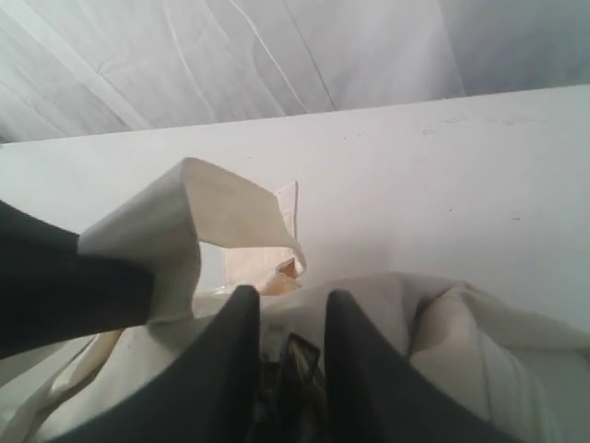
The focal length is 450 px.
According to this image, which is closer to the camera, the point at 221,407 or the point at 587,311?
the point at 221,407

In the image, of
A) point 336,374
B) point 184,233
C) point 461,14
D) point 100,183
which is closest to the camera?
point 336,374

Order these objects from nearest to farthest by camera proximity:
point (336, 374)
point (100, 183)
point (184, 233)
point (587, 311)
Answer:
point (336, 374)
point (184, 233)
point (587, 311)
point (100, 183)

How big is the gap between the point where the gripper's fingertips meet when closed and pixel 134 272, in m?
0.063

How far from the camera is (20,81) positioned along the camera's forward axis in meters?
0.880

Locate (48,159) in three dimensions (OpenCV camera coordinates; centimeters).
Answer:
(-40.3, -7.0, 75.3)

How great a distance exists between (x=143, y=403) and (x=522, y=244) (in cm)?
33.1

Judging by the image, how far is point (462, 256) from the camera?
0.351 metres

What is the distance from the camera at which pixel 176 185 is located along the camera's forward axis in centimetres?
15.5

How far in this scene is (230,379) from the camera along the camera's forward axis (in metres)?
0.075

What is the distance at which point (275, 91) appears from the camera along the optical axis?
62.5 cm

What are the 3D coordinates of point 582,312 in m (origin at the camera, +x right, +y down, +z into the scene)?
(0.186, 0.071, 0.297)

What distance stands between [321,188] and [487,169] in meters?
0.153

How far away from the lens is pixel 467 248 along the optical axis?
353 mm

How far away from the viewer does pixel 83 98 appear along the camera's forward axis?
33.33 inches

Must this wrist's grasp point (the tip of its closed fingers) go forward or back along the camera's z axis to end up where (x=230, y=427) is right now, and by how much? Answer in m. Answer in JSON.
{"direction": "back", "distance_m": 0.051}

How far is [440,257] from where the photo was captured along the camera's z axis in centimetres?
35.8

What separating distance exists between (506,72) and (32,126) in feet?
3.208

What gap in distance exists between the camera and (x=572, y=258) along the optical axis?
0.318 meters

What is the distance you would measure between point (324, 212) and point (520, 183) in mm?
169

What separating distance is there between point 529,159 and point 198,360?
36.8 centimetres

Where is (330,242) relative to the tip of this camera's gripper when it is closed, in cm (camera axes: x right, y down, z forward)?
(3.4, 0.5, 29.2)

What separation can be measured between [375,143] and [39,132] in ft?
2.887

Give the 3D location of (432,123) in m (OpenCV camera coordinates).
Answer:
(0.135, -0.076, 0.442)

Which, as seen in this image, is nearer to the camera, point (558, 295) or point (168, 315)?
point (168, 315)

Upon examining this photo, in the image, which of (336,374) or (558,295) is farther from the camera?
(558,295)

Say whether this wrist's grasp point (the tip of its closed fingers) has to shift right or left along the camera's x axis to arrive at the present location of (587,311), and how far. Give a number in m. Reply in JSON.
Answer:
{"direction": "right", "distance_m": 0.190}
